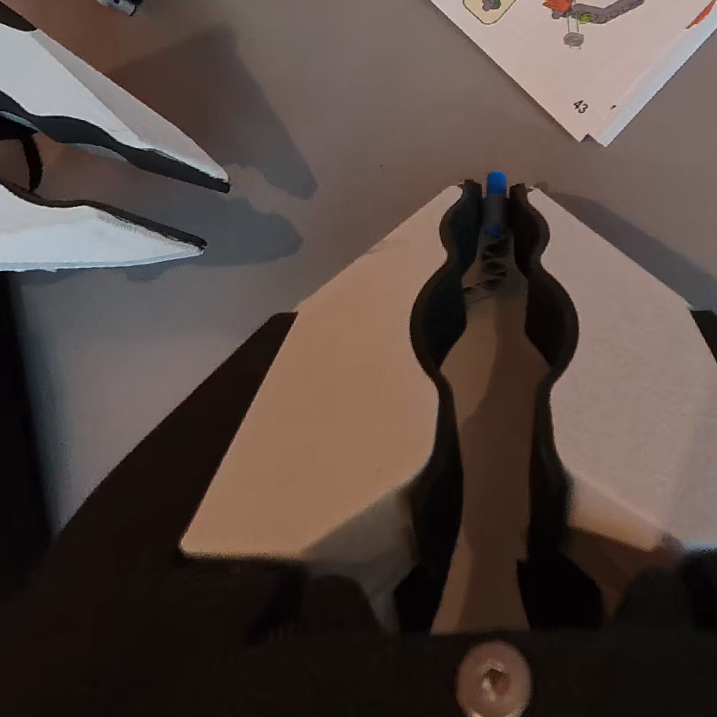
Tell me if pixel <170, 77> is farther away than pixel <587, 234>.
Yes
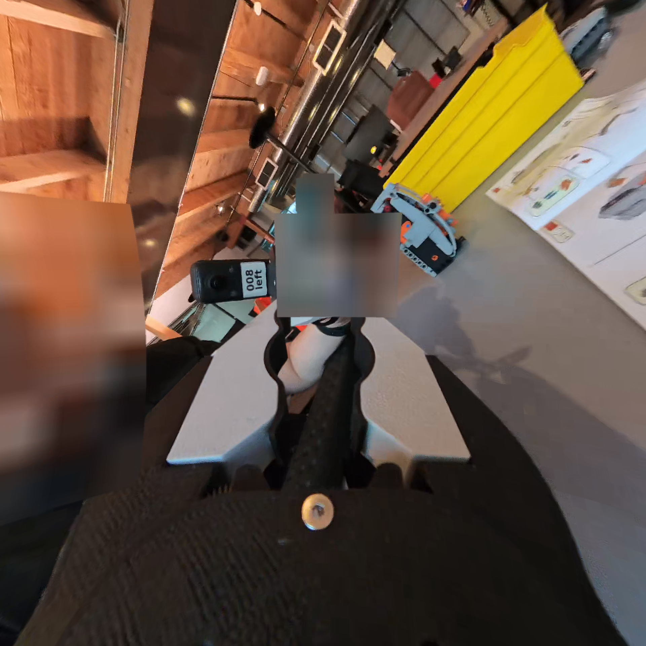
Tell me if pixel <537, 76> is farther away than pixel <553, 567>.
Yes
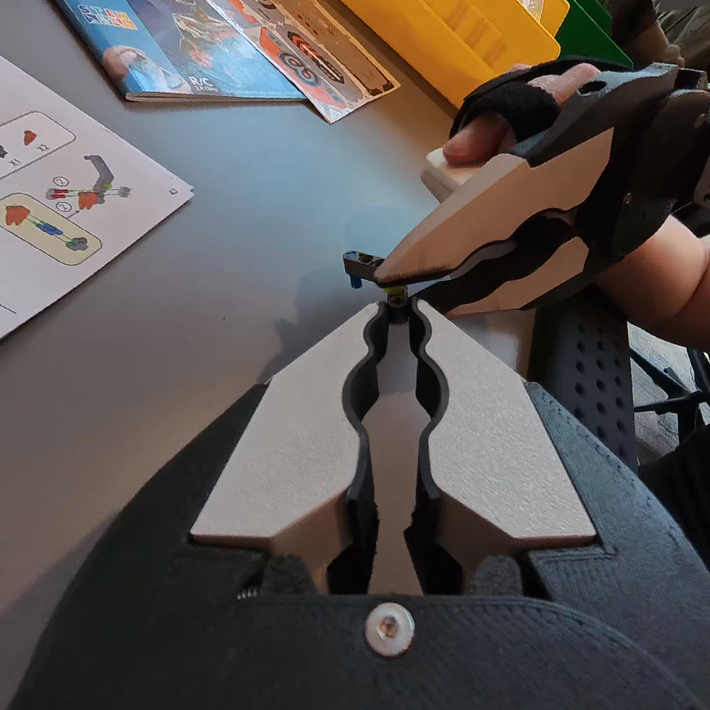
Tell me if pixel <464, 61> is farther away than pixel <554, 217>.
Yes
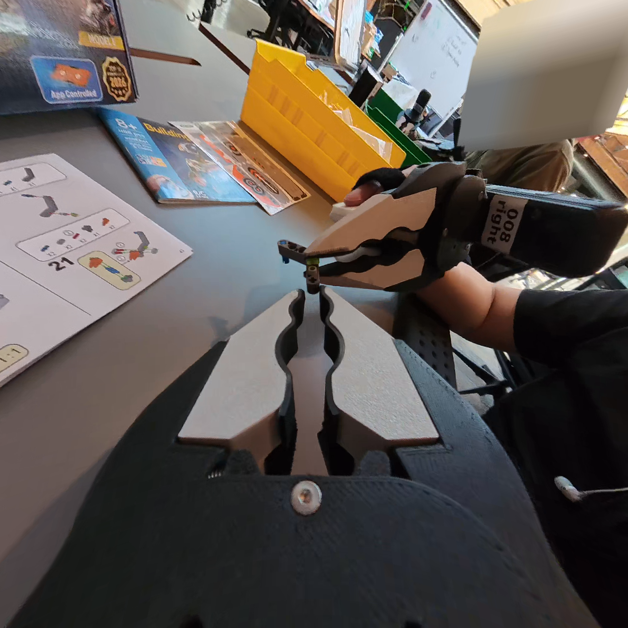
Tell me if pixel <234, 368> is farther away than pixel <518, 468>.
No
